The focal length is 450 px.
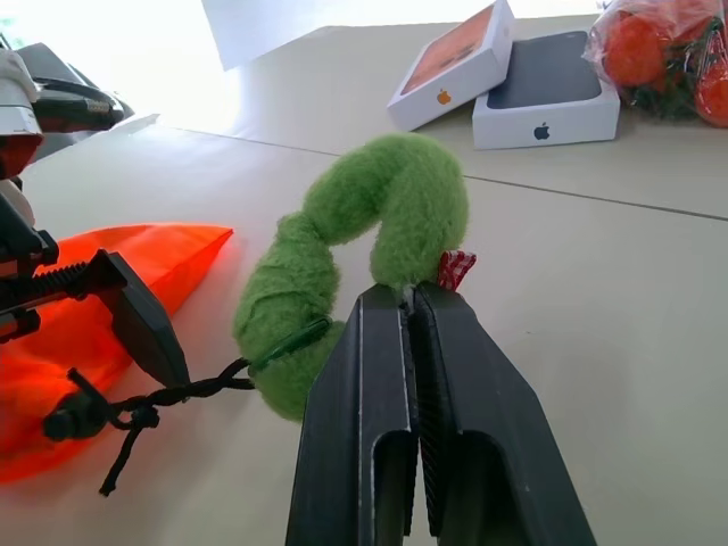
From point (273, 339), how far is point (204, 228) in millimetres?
211

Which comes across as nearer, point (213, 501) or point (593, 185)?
point (213, 501)

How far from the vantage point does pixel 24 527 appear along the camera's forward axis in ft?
0.59

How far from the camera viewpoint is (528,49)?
1.282ft

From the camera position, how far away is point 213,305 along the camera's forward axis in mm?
266

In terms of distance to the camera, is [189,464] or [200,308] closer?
[189,464]

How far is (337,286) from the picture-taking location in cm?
11.3

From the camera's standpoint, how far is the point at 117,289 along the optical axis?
0.19 m

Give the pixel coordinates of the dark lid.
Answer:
(548, 90)

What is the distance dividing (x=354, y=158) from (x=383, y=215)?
0.058ft

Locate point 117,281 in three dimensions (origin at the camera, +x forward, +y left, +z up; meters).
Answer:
(0.195, 0.105, -0.004)

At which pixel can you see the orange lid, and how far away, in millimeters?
[454, 64], 343 millimeters

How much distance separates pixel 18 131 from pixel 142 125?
1.717 feet

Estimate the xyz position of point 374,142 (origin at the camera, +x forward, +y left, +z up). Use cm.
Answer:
(11.6, -0.4, 3.3)

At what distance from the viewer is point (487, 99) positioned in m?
0.34

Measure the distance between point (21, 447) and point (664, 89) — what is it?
0.39 m

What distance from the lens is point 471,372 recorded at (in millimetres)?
66

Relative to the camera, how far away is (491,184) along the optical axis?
0.954 ft

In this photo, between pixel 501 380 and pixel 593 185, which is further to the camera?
pixel 593 185
